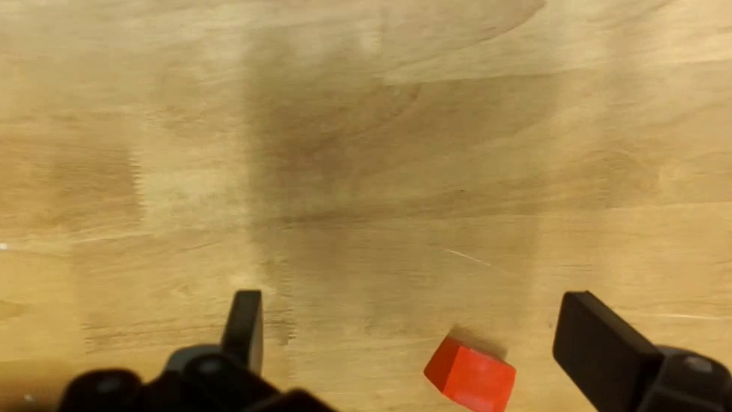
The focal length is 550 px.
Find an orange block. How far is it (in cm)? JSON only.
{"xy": [472, 378], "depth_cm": 32.2}
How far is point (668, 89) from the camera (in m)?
0.294
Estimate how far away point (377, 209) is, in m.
0.319
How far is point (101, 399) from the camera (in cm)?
10.0
